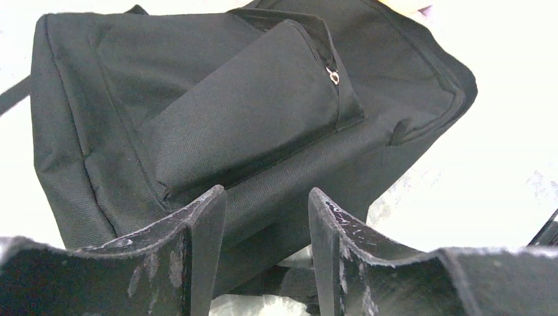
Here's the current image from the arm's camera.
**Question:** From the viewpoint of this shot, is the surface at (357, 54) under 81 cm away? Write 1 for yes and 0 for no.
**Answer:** 1

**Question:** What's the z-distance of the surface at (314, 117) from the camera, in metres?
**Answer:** approx. 0.213 m

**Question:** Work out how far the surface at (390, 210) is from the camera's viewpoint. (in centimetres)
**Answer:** approx. 32.3 cm

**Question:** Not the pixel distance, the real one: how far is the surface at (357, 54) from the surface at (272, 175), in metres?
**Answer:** approx. 0.240 m

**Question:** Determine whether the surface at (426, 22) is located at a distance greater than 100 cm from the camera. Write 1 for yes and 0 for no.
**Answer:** 0

